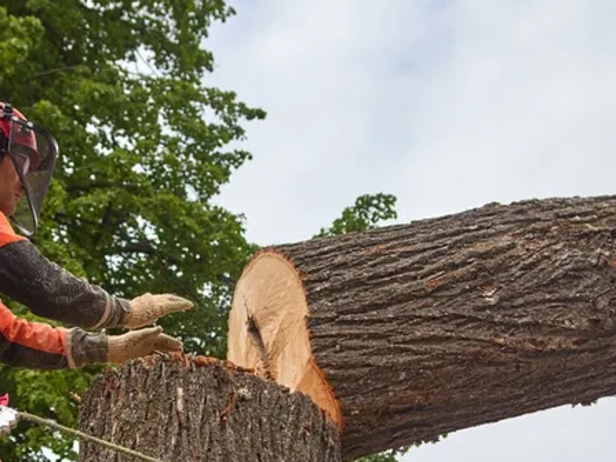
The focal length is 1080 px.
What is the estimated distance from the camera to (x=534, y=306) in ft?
14.8

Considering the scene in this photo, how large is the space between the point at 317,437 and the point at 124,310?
857 millimetres

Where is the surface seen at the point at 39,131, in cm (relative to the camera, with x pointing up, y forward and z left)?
(35, 370, 93)

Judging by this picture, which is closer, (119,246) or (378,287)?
(378,287)

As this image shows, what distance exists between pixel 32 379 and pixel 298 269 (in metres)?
4.54

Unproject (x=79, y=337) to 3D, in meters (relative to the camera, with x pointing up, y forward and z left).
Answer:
(-0.38, 3.83, 0.82)

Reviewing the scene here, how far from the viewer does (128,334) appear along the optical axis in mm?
3745

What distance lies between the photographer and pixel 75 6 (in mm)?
11334

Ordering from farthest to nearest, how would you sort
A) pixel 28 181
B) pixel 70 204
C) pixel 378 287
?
pixel 70 204 → pixel 378 287 → pixel 28 181

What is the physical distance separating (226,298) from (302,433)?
273 inches

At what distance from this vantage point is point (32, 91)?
419 inches

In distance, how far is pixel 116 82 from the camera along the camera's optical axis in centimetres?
1084

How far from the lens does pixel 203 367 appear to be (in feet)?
12.0

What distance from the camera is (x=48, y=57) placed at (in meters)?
11.1

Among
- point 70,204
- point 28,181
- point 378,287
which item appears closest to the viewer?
point 28,181

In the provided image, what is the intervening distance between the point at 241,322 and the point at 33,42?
6.64 m

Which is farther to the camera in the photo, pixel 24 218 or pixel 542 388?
pixel 542 388

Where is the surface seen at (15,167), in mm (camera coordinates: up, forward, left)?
(215, 3577, 983)

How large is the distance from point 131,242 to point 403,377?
700 centimetres

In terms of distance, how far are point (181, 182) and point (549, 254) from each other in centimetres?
653

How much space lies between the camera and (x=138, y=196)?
400 inches

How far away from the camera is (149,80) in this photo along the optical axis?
11.3 metres
